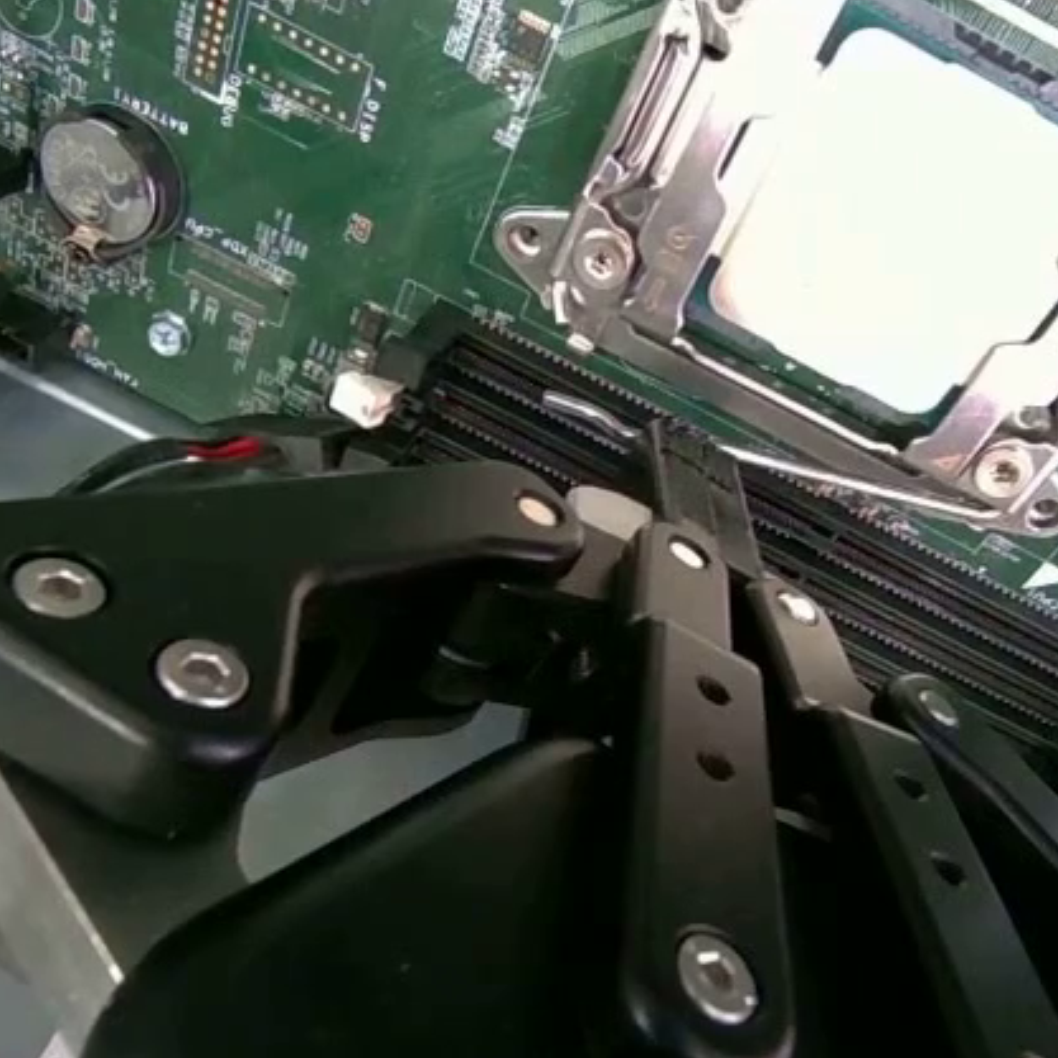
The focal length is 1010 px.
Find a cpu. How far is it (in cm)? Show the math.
Position in the image: (914, 206)
Edges: (832, 377), (988, 84)
Apparent size = sqrt((988 - 832)**2 + (377 - 84)**2) = 332 px
Actual size ~ 4.3 cm
Depth = focal length * actual size / apparent size = 1010 * 4.3 / 332 = 13.1 cm
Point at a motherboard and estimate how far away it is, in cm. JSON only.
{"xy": [364, 105], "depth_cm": 15.0}
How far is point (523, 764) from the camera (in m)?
0.086
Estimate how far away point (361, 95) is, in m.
0.149
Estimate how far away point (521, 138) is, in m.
0.148
